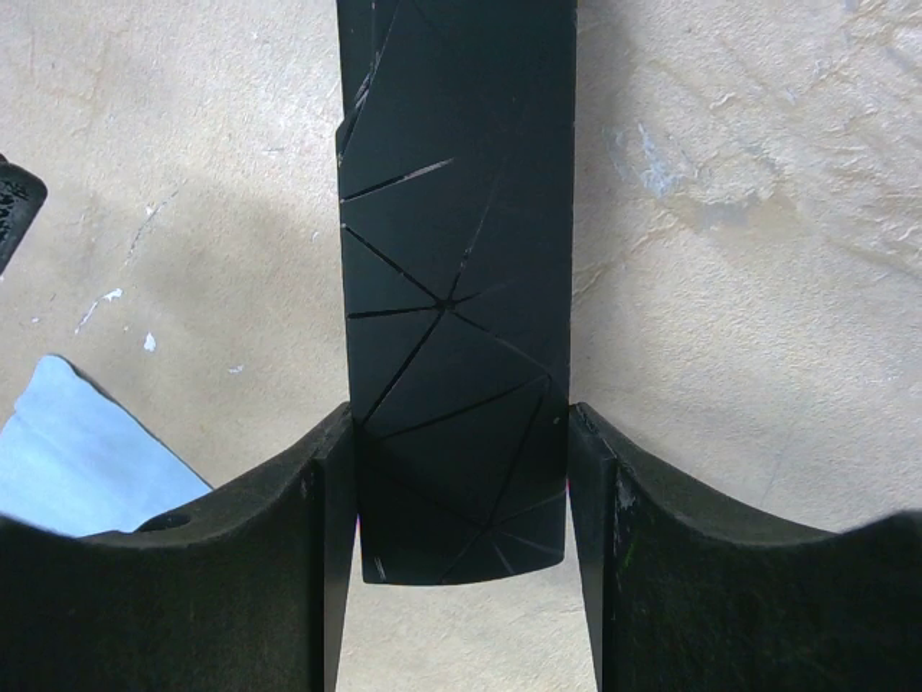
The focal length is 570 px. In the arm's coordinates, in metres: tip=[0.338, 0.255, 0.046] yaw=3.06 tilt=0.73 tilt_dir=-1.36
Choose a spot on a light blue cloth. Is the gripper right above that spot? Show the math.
Light blue cloth: at (84, 472)
Where the gripper would land: (466, 413)
Gap right in the picture ≈ -0.175 m
Gap up in the picture ≈ -0.049 m
Picture right, in the arm's axes = (cos(yaw), sin(yaw)) = (cos(3.06), sin(3.06)) = (-0.997, 0.082)
Picture up, in the arm's axes = (-sin(yaw), cos(yaw)) = (-0.082, -0.997)
Move = gap right · picture right + gap up · picture up = -0.175 · (-0.997, 0.082) + (-0.049) · (-0.082, -0.997) = (0.178, 0.035) m
Target = tip + move = (0.338, 0.255) + (0.178, 0.035) = (0.516, 0.290) m
Distance to move = √(0.178² + 0.035²) = 0.181 m
Lined up (within 0.02 m)? 0.181 ≥ 0.02, so no
